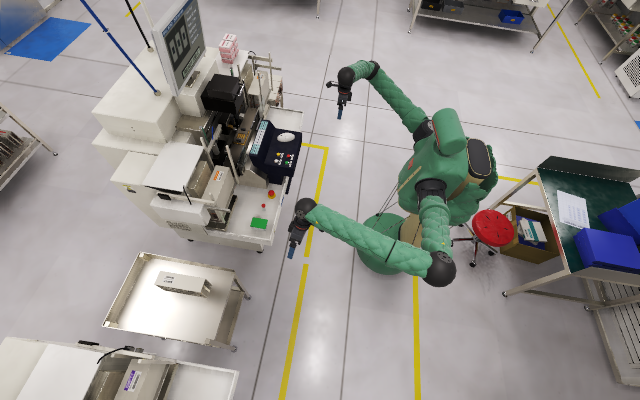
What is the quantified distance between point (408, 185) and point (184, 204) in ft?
3.856

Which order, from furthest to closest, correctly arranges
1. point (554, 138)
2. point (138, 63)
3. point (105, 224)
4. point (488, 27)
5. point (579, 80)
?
point (488, 27)
point (579, 80)
point (554, 138)
point (105, 224)
point (138, 63)

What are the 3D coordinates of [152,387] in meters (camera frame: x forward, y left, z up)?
(1.066, 0.637, -0.713)

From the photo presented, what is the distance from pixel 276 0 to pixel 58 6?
3182 mm

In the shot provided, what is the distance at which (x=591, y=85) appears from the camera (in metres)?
4.110

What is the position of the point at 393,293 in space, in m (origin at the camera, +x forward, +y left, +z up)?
(2.346, -0.615, -0.783)

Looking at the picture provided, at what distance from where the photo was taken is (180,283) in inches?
58.51

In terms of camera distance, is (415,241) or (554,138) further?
(554,138)

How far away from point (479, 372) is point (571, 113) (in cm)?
366.0

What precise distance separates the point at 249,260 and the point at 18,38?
4417 millimetres

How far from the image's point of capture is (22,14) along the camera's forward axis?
365.0 centimetres

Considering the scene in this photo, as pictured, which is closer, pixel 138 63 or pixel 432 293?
pixel 138 63

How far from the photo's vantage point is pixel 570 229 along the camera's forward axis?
6.515ft

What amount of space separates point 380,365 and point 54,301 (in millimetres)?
2496

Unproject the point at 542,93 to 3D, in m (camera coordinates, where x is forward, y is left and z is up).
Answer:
(3.920, -3.112, 1.490)

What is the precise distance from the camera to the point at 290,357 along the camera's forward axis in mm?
2051

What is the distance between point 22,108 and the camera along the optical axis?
305.5 cm

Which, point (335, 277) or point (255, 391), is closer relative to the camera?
point (255, 391)

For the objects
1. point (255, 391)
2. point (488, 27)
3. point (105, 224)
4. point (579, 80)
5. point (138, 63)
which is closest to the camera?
point (138, 63)

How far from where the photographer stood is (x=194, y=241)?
96.13 inches

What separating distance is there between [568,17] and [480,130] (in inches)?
157.96

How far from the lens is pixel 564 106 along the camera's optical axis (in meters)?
3.809

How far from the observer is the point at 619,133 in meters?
3.611
